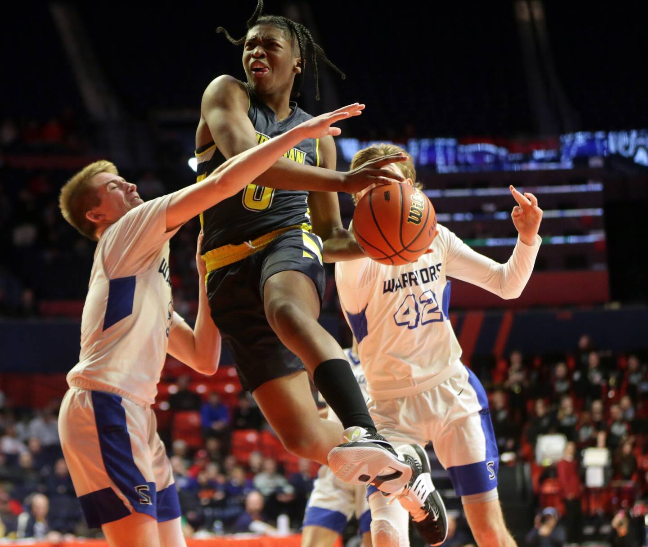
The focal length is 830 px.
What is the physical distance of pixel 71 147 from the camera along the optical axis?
62.4 ft

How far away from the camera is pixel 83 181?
4102 millimetres

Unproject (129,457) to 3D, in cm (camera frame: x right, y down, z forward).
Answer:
(-85, 80, 363)

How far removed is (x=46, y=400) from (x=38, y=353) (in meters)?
1.21

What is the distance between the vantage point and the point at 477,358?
15.9m

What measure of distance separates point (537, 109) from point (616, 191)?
11.5ft

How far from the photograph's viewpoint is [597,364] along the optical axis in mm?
14633

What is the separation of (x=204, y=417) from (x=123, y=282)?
11.2 metres

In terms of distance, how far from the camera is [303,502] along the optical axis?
1080 cm

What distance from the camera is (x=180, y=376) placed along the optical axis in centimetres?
1583

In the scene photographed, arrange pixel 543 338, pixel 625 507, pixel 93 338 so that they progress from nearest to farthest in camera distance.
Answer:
pixel 93 338, pixel 625 507, pixel 543 338

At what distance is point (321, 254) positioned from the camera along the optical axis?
419 cm

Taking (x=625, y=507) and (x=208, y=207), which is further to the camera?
(x=625, y=507)

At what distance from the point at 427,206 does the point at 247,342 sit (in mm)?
1078

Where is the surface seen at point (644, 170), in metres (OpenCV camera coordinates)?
(6.66, -2.13, 17.30)

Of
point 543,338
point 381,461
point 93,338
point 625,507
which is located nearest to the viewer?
point 381,461

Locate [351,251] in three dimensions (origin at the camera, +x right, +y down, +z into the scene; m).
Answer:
(0.14, -0.11, 4.21)

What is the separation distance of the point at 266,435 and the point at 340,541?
21.9ft

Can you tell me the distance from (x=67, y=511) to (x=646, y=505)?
284 inches

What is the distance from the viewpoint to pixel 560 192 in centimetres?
1742

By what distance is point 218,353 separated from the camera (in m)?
4.56

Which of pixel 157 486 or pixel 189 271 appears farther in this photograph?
pixel 189 271

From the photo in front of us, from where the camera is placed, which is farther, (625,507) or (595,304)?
(595,304)
